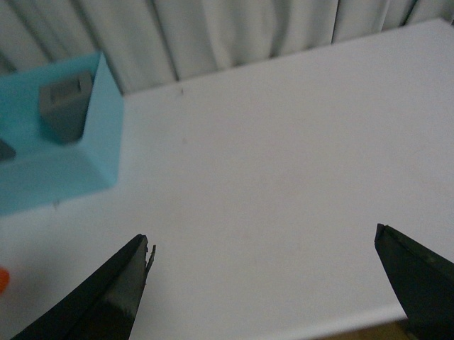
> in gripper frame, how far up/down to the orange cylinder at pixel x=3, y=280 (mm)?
down: 230 mm
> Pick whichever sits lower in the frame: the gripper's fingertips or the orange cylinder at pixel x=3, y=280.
the orange cylinder at pixel x=3, y=280
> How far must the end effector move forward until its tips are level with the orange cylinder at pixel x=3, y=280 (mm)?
166 mm
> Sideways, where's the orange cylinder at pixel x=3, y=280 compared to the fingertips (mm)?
left: 296 mm
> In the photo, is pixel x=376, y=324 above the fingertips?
no
